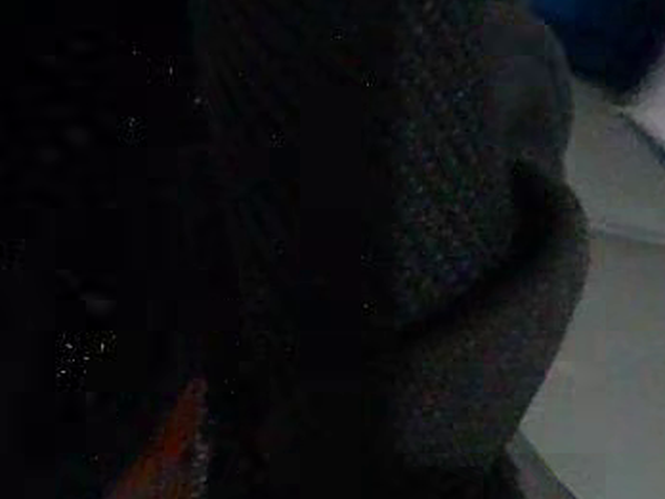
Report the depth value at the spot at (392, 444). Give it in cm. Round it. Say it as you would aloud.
Six centimetres
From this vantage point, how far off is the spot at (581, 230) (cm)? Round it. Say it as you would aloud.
Seven centimetres
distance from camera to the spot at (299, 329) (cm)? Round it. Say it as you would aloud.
Six centimetres
